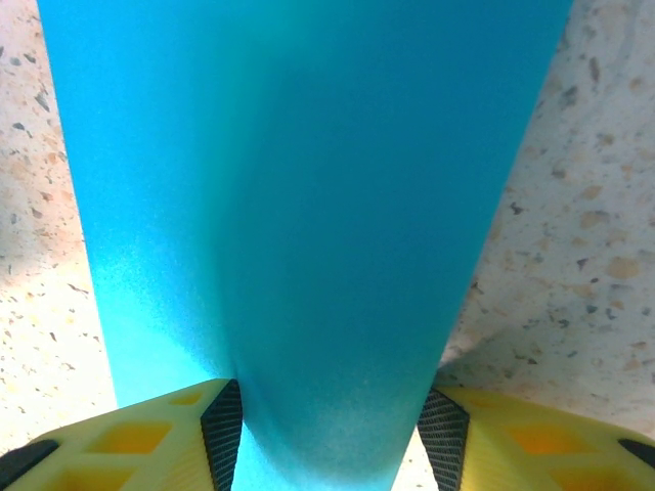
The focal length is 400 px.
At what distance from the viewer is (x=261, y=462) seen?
0.114 meters

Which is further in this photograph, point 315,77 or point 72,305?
point 72,305

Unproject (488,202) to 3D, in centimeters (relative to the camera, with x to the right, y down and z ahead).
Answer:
(2.6, -0.8, 6.6)

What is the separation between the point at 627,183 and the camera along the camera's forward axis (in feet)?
0.197

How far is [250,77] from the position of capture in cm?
6.7

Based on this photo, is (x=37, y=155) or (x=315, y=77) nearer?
(x=315, y=77)

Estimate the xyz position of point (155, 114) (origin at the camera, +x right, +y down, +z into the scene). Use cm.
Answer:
(-3.3, -2.6, 7.6)

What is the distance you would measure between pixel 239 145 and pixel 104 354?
0.274 ft

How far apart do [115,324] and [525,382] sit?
4.04 inches

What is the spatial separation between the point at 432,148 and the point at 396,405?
0.058m

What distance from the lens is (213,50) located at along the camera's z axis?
2.65 inches

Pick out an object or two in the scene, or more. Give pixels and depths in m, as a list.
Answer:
- paper (307,205): 0.075 m

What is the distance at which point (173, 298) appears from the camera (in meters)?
0.097

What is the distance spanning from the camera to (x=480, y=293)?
7.5cm

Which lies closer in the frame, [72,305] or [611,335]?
[611,335]

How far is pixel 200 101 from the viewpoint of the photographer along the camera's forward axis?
72 millimetres

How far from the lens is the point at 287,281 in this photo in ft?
0.275

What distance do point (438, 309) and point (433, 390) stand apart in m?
0.021
